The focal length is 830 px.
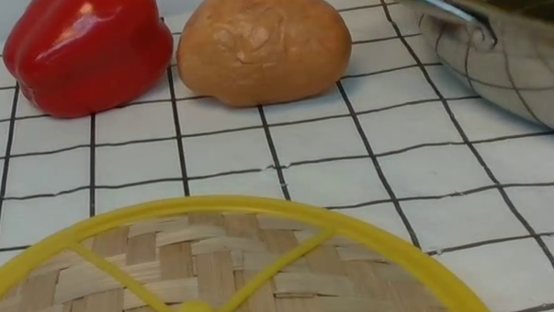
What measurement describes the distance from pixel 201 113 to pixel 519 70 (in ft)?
0.53

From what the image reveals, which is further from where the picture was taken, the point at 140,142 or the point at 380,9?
the point at 380,9

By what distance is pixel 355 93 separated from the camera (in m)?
0.46

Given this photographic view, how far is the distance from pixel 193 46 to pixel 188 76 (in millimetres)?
19

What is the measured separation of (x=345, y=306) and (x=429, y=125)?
167mm

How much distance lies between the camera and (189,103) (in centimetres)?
45.9

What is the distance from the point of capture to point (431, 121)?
434 millimetres

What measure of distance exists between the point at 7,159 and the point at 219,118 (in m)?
0.11

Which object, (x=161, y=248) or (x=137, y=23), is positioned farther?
(x=137, y=23)

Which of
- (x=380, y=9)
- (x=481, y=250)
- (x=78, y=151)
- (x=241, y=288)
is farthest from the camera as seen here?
(x=380, y=9)

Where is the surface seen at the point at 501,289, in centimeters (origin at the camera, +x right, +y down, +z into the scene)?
(8.6, 5.2, 33.4)

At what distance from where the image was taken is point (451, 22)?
38.7 centimetres

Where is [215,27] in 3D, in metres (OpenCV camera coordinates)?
(-0.031, -0.065, 0.427)

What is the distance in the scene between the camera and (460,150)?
16.24 inches

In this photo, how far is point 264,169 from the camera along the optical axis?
405mm

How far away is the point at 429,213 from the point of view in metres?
0.37

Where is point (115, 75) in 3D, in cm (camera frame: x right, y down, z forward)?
(-8.7, -4.4, 44.5)

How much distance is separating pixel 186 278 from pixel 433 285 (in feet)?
0.29

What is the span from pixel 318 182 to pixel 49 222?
0.13 metres

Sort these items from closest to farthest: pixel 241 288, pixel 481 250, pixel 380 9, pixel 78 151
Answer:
pixel 241 288, pixel 481 250, pixel 78 151, pixel 380 9

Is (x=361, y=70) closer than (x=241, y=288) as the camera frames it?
No

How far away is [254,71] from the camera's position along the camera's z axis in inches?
16.81

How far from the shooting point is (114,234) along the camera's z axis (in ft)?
1.08
